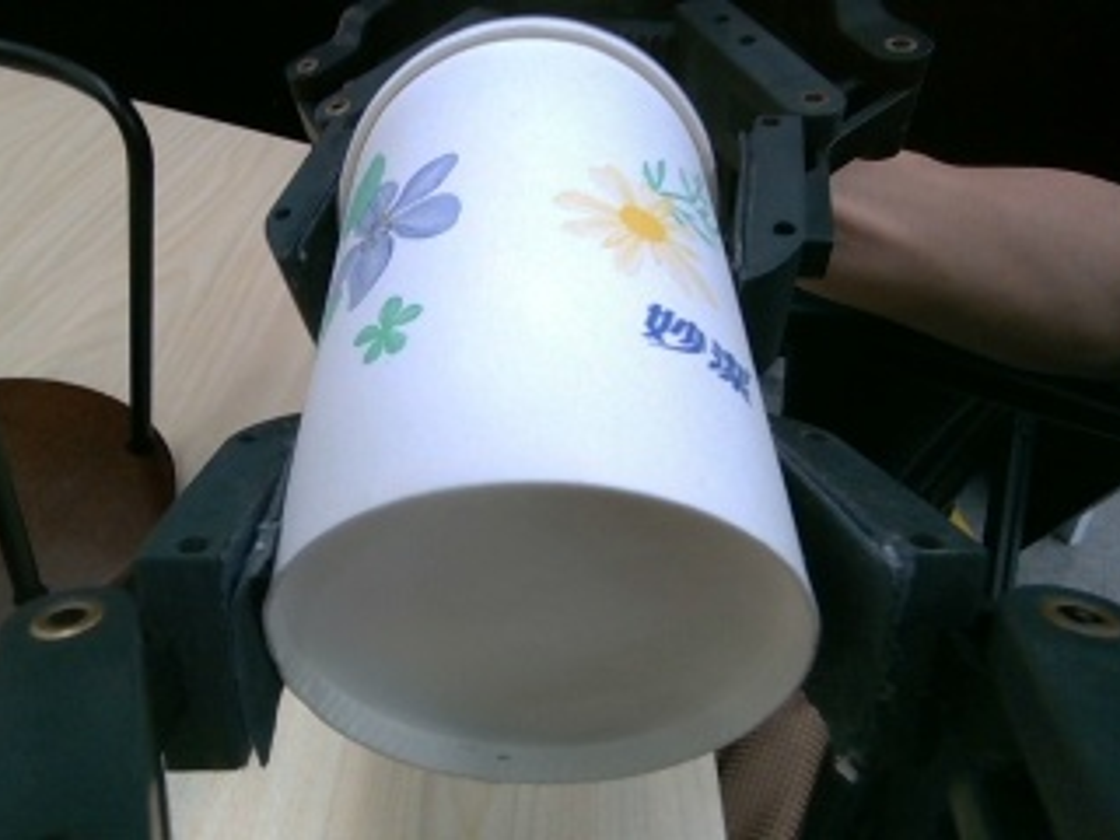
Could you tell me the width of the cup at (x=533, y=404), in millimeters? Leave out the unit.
49
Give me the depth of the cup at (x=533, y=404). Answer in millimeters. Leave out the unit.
65
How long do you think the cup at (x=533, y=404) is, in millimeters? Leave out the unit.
100
